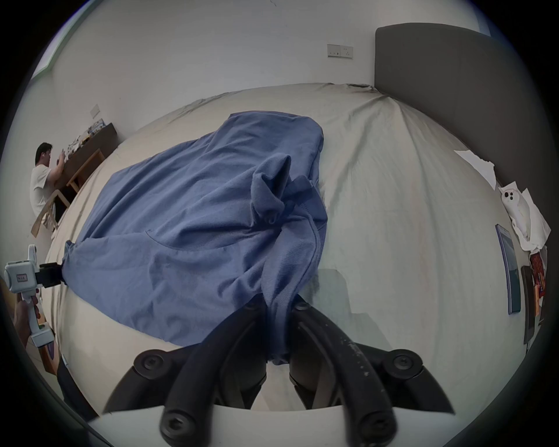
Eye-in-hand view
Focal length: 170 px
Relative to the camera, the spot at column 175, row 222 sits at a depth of 18.4 cm.
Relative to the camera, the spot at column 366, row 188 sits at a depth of 19.1 cm.
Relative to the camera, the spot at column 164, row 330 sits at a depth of 11.9 cm.
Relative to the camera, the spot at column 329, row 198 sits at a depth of 18.7 cm.
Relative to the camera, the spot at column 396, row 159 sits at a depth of 22.5 cm.
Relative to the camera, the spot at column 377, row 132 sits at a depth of 29.2 cm.
